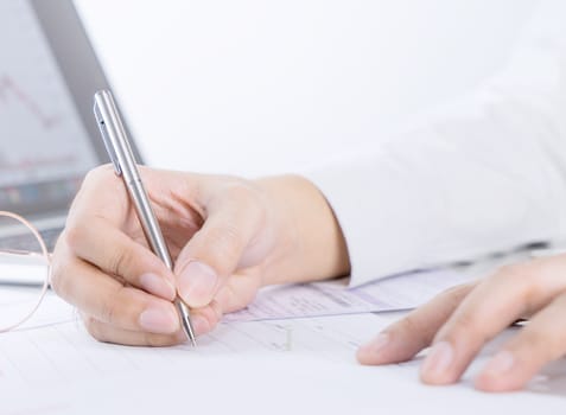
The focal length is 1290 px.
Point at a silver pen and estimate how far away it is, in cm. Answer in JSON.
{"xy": [134, 187], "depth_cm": 63.7}
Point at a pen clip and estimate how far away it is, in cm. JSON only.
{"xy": [107, 140], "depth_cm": 63.4}
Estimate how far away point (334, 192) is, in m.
0.775
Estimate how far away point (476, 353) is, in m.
0.549
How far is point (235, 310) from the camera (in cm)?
68.4
